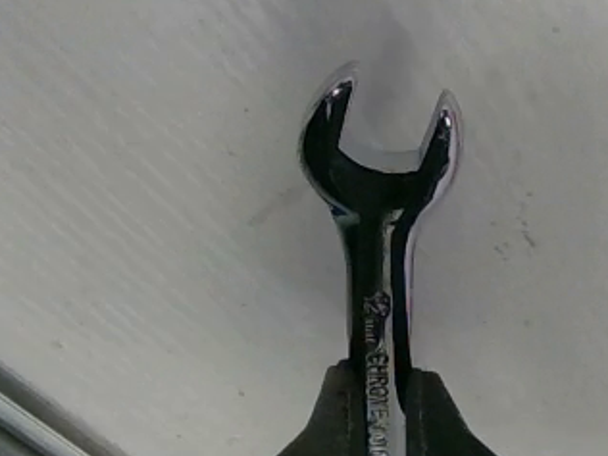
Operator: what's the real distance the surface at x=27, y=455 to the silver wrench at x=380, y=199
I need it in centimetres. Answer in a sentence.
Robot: The Euclidean distance from the surface at x=27, y=455 to the silver wrench at x=380, y=199 measures 12.6 cm.
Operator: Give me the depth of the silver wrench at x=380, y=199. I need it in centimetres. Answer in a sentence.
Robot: The range from the camera to the silver wrench at x=380, y=199 is 12.6 cm.
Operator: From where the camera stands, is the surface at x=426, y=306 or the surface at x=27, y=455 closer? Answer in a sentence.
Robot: Of the two, the surface at x=426, y=306 and the surface at x=27, y=455, the one nearest the camera is the surface at x=426, y=306.
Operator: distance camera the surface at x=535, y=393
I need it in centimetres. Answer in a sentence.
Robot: Seen from the camera, the surface at x=535, y=393 lies at a depth of 16.9 cm.
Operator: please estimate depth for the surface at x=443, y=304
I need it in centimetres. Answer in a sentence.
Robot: The surface at x=443, y=304 has a depth from the camera of 15.7 cm.
